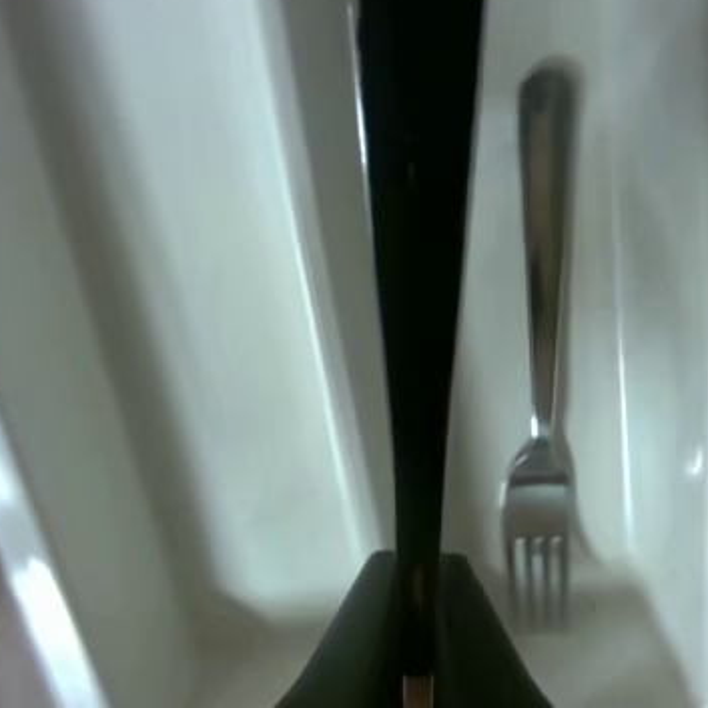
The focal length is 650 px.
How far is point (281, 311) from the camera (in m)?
0.223
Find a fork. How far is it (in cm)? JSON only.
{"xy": [532, 508], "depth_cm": 23.8}
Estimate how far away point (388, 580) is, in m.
0.081
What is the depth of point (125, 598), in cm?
22.7
